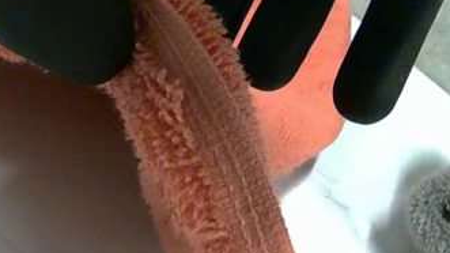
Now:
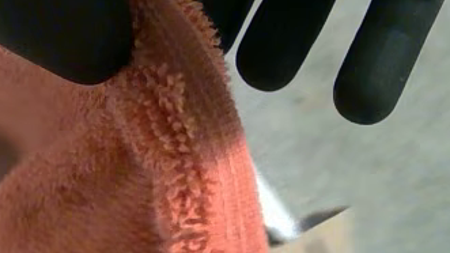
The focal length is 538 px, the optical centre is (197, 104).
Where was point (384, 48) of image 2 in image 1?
moved
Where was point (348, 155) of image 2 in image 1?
out of view
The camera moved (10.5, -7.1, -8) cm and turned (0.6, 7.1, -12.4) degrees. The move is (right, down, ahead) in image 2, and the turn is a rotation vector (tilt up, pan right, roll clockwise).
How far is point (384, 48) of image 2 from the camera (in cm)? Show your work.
In image 1: it moved, so can't triangulate
Estimated depth ≈ 11.8 cm
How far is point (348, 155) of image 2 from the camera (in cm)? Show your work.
In image 1: out of view, so can't triangulate
Estimated depth ≈ 67.7 cm
